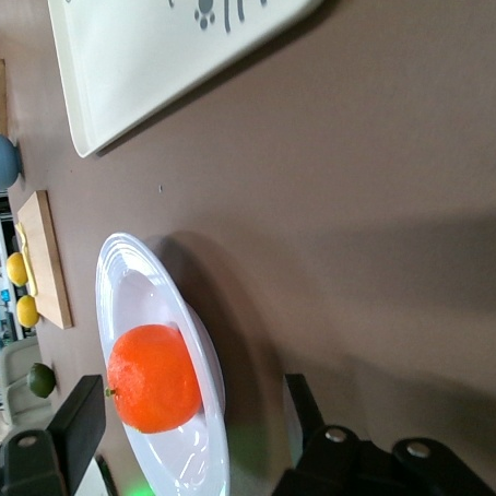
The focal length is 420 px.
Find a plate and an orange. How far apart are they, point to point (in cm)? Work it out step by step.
Plate: at (182, 462), depth ≈ 31.2 cm
Orange: at (154, 387), depth ≈ 26.3 cm
Gap across the image ≈ 7.5 cm
Depth gap = 31.2 − 26.3 = 4.9 cm
Distance = √(gap across the image² + depth gap²) = √(7.5² + 4.9²) = 9.0 cm
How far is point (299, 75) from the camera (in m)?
0.180
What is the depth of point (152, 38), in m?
0.282
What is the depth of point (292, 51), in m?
0.181
